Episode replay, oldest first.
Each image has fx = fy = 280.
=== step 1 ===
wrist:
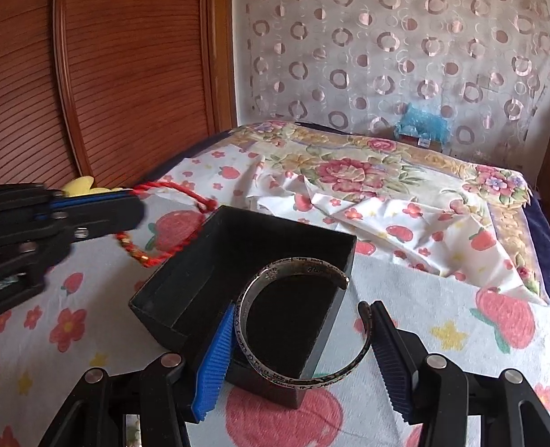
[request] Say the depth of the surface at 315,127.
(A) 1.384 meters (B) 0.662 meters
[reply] A
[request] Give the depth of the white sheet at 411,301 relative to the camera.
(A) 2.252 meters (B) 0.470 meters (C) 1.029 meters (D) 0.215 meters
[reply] D
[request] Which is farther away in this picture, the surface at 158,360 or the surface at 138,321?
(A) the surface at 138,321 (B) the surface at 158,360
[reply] A
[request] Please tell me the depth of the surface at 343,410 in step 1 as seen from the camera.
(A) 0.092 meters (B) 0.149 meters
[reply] B
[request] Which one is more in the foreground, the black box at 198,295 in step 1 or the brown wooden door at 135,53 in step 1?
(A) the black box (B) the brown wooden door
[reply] A
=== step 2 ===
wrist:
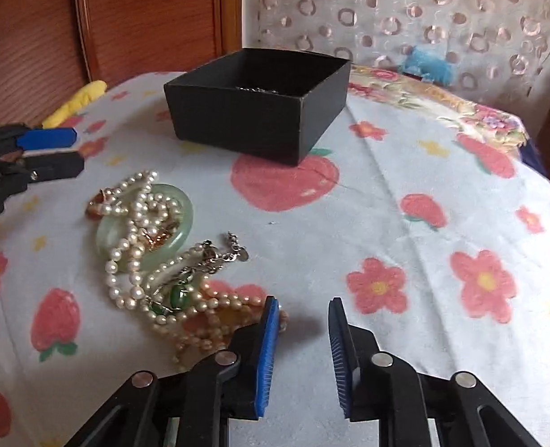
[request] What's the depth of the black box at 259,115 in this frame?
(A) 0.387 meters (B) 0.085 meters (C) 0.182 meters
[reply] C
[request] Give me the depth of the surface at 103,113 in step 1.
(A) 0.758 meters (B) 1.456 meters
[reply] A
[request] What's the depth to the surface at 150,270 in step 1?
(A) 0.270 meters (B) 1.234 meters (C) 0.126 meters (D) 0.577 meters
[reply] A
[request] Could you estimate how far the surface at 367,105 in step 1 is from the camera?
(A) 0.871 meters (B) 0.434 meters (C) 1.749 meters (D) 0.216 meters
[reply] C
